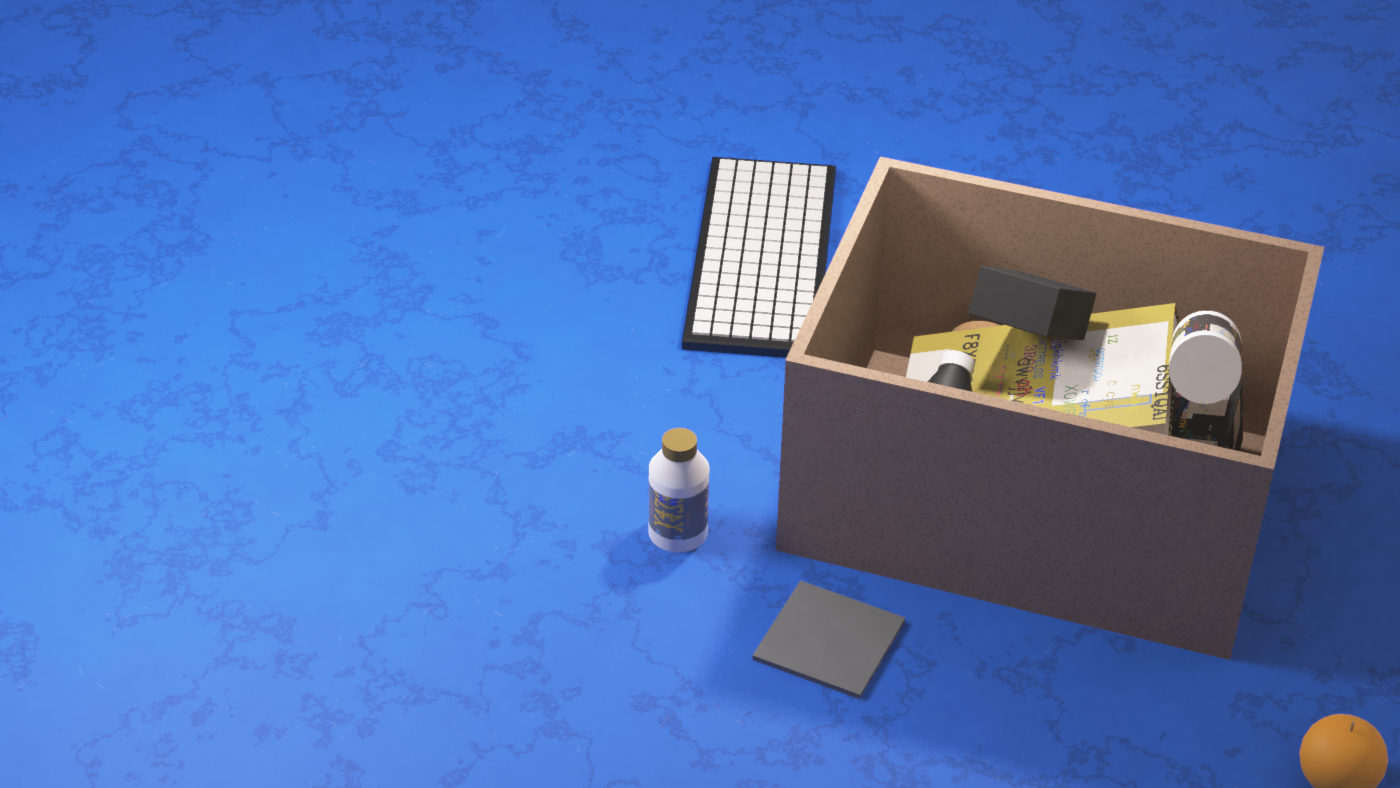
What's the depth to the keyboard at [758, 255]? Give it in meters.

2.49 m.

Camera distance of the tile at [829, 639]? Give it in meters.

2.12 m.

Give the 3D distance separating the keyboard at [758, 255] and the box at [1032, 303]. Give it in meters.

0.43 m.

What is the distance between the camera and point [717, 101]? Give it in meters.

2.72 m.

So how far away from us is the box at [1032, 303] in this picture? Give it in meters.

2.13 m.

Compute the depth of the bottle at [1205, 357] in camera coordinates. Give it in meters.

2.07 m.

